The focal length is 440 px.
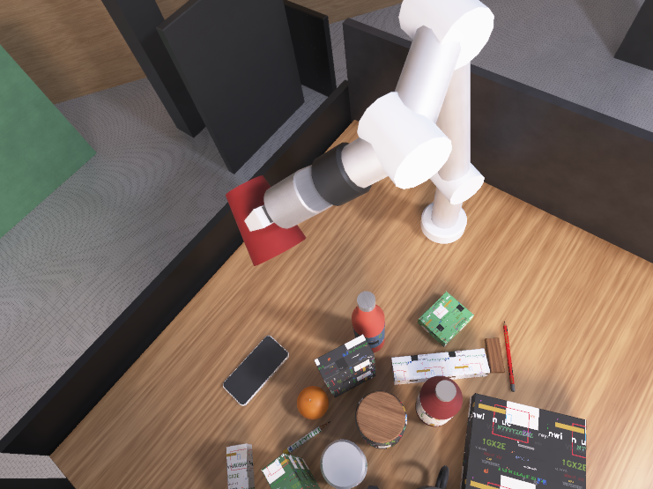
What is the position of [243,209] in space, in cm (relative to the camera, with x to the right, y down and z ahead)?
(-12.0, -5.1, 63.0)

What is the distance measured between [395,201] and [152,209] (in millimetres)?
1581

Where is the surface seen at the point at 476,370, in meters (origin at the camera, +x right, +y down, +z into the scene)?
(0.279, 0.235, 0.821)

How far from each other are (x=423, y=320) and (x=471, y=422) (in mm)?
207

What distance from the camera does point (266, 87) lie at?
84.04 inches

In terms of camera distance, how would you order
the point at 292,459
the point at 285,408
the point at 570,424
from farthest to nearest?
the point at 285,408 > the point at 570,424 > the point at 292,459

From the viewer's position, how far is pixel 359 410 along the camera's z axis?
0.729 meters

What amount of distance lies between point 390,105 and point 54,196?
242.6cm

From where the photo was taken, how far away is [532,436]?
748 millimetres

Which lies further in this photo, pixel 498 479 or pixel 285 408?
pixel 285 408

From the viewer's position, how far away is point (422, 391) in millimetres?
719

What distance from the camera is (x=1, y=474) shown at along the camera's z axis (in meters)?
1.710

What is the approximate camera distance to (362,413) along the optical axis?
28.59 inches

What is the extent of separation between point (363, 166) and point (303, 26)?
1.890 meters

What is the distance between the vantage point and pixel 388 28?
2.663 metres

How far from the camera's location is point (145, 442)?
86.7 cm

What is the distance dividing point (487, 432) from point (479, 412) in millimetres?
33

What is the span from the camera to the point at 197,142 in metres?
2.415

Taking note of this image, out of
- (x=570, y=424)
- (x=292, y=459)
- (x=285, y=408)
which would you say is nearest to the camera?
(x=292, y=459)

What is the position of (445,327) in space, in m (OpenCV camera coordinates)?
(0.237, 0.165, 0.879)

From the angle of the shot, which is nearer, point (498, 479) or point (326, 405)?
point (498, 479)

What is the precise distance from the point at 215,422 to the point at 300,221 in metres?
0.528
